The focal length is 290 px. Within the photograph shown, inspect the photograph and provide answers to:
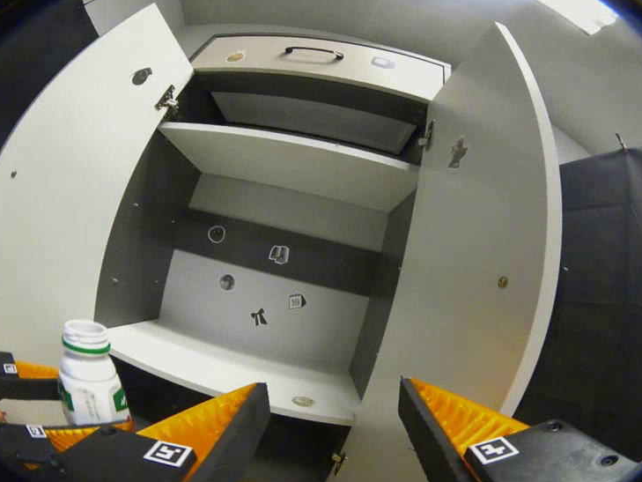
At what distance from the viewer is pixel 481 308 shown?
0.165m

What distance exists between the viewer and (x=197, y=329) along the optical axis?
588 millimetres

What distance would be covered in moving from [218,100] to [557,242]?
27.62 inches

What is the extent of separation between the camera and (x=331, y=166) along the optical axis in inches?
18.63

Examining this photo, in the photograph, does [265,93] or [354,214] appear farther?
[354,214]

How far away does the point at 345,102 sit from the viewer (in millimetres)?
490

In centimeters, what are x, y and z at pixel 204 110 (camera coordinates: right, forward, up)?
(-26.7, 54.4, 34.5)

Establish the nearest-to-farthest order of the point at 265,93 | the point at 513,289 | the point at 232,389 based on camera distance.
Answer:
the point at 513,289 → the point at 232,389 → the point at 265,93

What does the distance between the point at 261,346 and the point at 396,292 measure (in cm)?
38.4

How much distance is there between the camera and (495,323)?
143mm

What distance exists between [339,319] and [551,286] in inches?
20.92

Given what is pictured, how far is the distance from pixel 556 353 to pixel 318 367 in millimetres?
736

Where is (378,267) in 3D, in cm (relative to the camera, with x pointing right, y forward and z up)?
(12.7, 60.9, -6.6)

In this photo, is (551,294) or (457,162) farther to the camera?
(457,162)

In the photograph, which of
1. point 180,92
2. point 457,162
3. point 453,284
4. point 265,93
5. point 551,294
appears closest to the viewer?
point 551,294

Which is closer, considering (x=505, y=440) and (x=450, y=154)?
(x=505, y=440)

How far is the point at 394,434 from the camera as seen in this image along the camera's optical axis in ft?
0.689

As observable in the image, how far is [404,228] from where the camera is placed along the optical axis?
474 millimetres

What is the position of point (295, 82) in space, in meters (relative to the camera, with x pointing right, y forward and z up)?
(-0.050, 0.451, 0.340)

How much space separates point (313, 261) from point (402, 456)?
488 mm

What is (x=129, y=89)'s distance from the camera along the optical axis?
29.0cm

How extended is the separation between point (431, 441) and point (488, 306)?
0.114 meters

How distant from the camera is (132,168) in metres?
0.379
